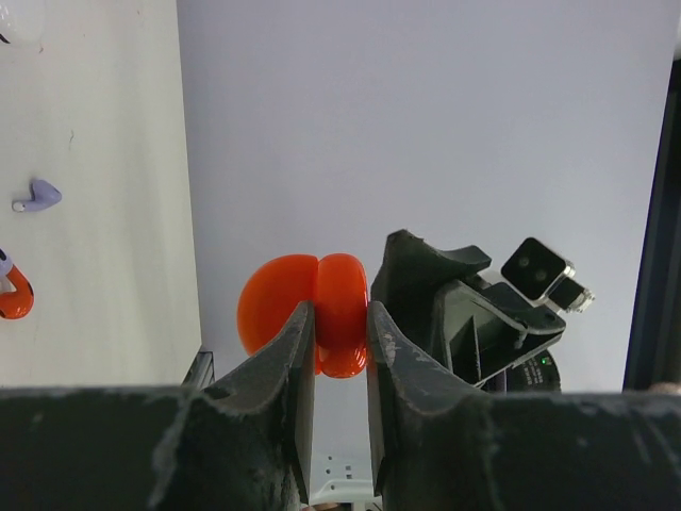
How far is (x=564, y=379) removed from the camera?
0.911 metres

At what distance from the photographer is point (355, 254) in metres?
0.784

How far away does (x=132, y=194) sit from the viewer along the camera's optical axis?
1.342 ft

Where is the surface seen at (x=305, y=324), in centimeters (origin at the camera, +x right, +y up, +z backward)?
(-1.2, -2.0, -11.7)

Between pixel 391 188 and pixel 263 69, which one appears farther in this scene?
pixel 391 188

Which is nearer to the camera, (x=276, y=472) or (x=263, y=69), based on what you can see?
(x=276, y=472)

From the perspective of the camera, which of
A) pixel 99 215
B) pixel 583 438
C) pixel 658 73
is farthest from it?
pixel 658 73

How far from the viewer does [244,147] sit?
71.6cm

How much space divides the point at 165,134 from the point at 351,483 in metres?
0.500

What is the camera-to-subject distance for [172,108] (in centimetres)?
57.4

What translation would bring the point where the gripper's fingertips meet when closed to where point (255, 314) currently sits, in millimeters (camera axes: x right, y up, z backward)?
(-32, -4, -8)

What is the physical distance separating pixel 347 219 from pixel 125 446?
74.1cm

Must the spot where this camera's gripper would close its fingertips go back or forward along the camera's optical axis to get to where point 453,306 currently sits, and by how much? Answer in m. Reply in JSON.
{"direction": "forward", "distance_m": 0.083}

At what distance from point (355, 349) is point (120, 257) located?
0.315 meters

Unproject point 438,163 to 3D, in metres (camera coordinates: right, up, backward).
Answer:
(0.171, 0.170, -0.771)

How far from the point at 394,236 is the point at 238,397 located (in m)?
0.189

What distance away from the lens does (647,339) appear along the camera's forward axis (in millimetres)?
1237

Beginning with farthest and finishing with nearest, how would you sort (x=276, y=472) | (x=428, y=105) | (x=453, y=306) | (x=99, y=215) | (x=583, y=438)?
(x=428, y=105) → (x=99, y=215) → (x=453, y=306) → (x=276, y=472) → (x=583, y=438)

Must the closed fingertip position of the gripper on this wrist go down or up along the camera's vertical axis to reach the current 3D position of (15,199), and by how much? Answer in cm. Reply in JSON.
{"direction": "up", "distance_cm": 5.0}

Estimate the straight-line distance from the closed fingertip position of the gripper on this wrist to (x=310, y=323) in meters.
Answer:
0.030

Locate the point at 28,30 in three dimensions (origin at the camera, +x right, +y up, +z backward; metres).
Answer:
(-0.172, 0.121, -0.222)

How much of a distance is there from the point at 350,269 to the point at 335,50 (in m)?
0.658

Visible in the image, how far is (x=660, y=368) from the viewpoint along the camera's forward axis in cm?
125.6

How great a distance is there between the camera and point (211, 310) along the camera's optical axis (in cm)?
76.6

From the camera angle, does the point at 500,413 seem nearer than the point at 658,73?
Yes

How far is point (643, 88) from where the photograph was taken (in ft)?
2.627

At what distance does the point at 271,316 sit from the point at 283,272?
18 millimetres
